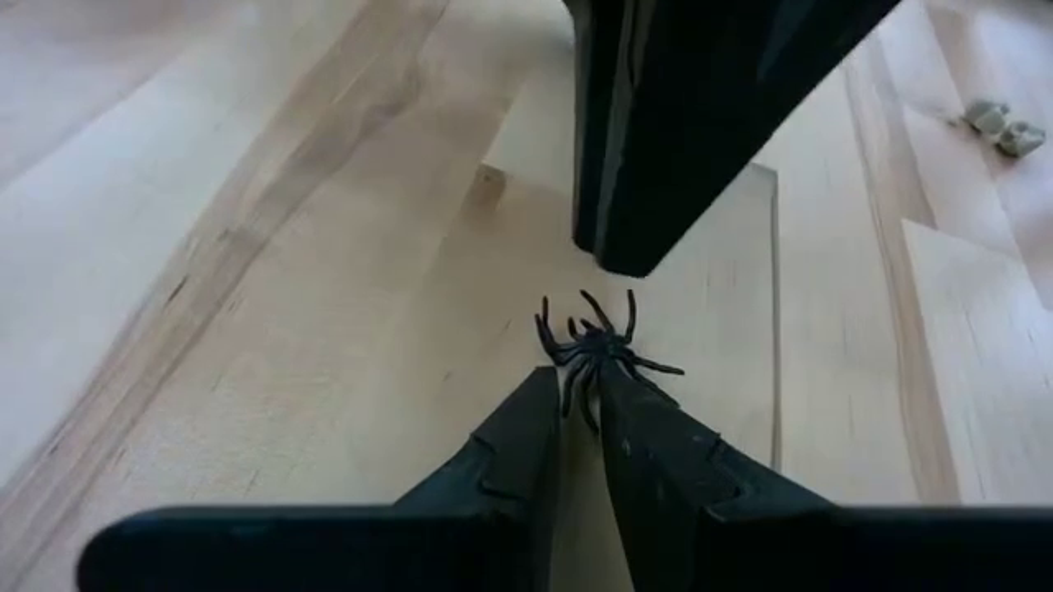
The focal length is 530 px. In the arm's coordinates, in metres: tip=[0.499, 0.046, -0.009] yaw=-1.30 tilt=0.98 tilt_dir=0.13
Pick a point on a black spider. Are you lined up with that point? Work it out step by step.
Black spider: at (598, 346)
Where the gripper would land if it went straight down: (575, 400)
Error right in the picture ≈ 0.006 m
Error up in the picture ≈ 0.013 m
Picture right, in the arm's axes = (cos(yaw), sin(yaw)) = (cos(-1.30), sin(-1.30)) = (0.267, -0.964)
Picture up, in the arm's axes = (-sin(yaw), cos(yaw)) = (0.964, 0.267)
Move = error right × picture right + error up × picture up = 0.006 × (0.267, -0.964) + 0.013 × (0.964, 0.267) = (0.014, -0.002) m
Target = tip + move = (0.499, 0.046) + (0.014, -0.002) = (0.513, 0.044) m
Distance to move = √(0.014² + (-0.002)²) = 0.014 m
Lined up (within 0.02 m)? 0.014 < 0.02, so yes
